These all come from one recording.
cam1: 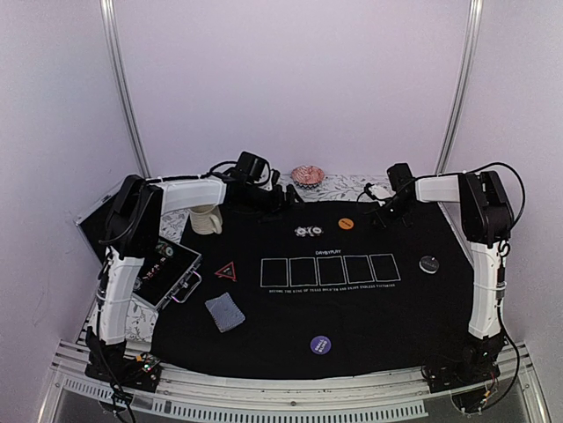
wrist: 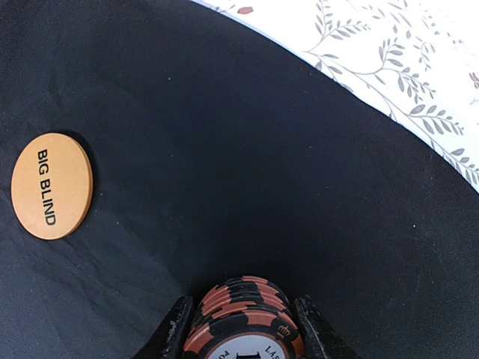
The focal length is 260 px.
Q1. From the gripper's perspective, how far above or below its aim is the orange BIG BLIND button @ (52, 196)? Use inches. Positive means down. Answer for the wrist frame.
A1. -1.6

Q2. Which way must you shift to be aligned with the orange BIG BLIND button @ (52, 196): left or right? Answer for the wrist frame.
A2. left

